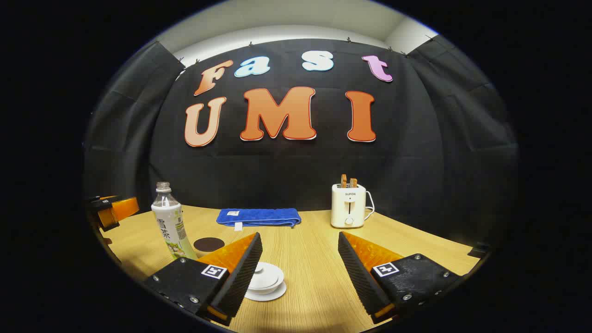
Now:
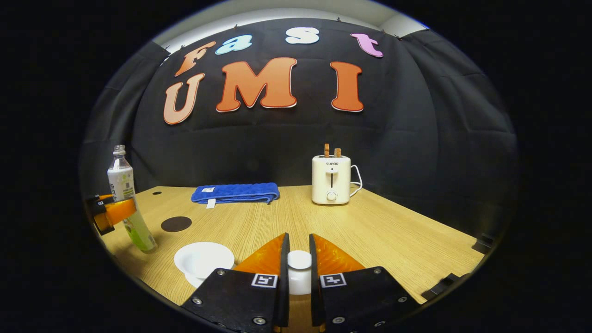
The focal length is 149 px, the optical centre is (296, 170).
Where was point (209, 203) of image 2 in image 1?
[236, 226]
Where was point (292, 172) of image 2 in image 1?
[310, 198]
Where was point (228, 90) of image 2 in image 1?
[251, 118]
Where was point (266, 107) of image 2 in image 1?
[288, 139]
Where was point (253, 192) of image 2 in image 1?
[277, 217]
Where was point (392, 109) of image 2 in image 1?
[401, 136]
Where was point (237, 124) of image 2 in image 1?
[260, 153]
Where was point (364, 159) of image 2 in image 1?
[376, 185]
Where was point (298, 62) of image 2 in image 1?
[316, 92]
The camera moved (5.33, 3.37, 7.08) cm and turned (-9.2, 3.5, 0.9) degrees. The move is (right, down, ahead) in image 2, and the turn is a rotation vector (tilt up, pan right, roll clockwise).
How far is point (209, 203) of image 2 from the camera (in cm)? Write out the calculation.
Match in image 1: (236, 226)
Lens distortion: too large to triangulate
Estimated depth ≈ 48.7 cm
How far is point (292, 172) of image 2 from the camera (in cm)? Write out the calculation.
Match in image 1: (310, 198)
Lens distortion: small
Without the rotation = (310, 198) rotated by (9.2, -3.5, -0.9) degrees = (301, 174)
Disparity in x = 301 - 292 = 9 px, too small to triangulate
Estimated depth ≈ 77.2 cm
